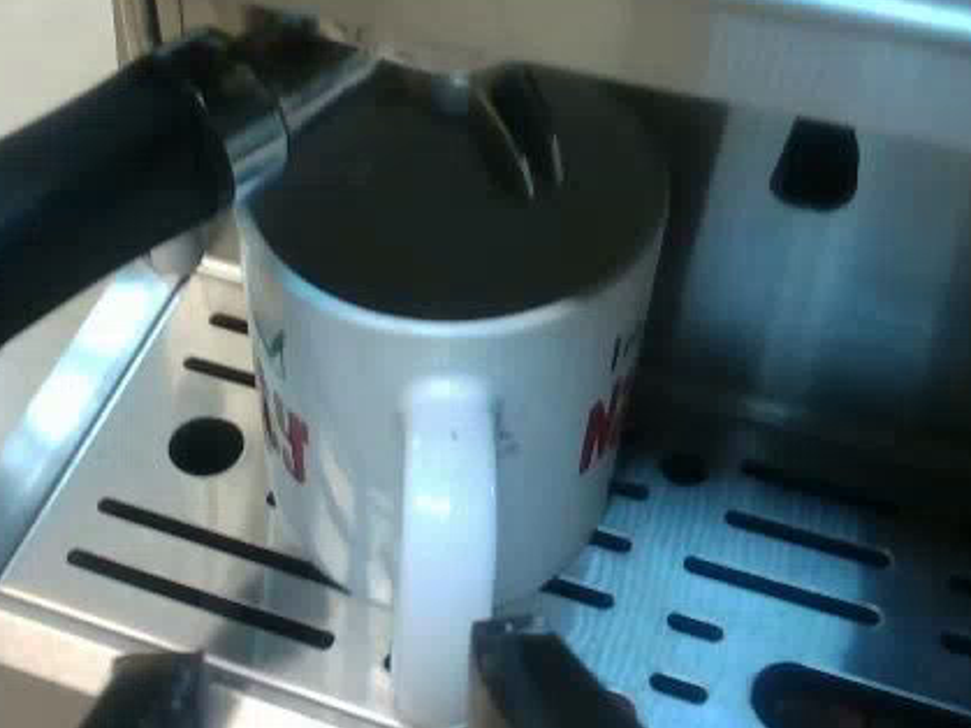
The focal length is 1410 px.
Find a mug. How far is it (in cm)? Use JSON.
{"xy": [436, 450], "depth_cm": 24.1}
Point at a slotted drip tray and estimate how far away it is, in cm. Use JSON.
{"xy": [835, 654], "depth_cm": 30.5}
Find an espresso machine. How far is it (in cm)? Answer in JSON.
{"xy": [802, 592], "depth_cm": 31.5}
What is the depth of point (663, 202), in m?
0.262
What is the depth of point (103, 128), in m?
0.203
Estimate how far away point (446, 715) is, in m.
0.263
